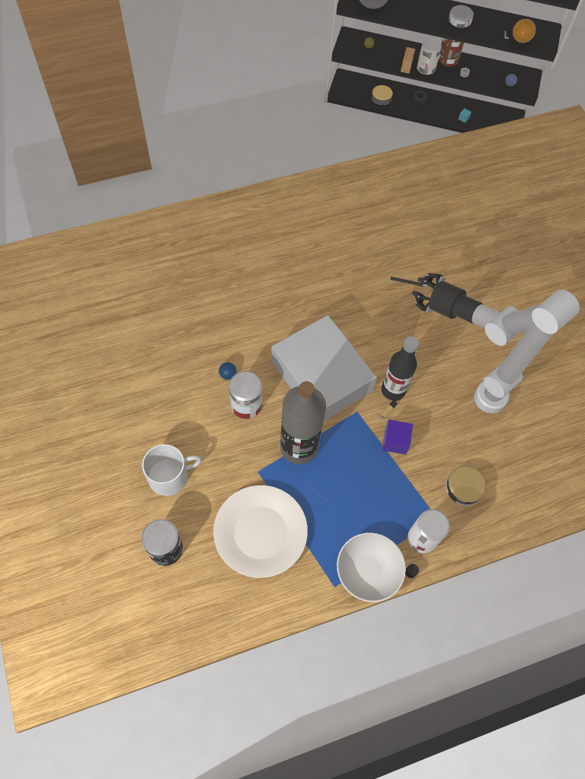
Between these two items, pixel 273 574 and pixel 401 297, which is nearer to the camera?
pixel 273 574

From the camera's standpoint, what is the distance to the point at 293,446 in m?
1.562

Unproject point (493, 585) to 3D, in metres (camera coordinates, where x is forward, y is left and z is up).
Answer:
(2.212, -0.614, -0.597)

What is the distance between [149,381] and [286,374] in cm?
32.7

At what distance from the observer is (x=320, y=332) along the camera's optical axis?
1717 mm

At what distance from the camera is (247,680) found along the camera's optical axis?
2.070 m

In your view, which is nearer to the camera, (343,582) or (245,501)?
(343,582)

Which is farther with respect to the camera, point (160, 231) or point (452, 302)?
point (160, 231)

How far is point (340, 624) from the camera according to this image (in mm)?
2145

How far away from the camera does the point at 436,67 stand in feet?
9.376

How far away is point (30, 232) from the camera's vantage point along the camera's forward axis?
271.0 centimetres

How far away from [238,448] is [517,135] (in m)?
1.258

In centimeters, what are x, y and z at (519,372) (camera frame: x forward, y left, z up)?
(156.3, -48.8, 3.7)

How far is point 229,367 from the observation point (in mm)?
1711

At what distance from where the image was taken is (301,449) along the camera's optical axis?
156.9cm

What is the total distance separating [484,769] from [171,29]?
3.093 metres

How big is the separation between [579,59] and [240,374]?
255.4 cm

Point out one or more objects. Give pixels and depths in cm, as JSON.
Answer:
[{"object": "bottle", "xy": [302, 423], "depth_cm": 144.5}, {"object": "can", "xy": [162, 542], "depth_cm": 145.9}]
